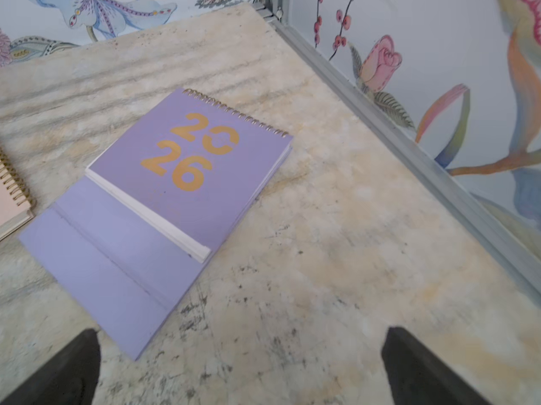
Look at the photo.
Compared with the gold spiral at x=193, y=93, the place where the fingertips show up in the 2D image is lower.
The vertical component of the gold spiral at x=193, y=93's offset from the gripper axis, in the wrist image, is 0.032m up.
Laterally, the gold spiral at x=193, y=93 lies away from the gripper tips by 0.055m to the left.
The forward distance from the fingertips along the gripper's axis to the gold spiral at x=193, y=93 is 0.278m.
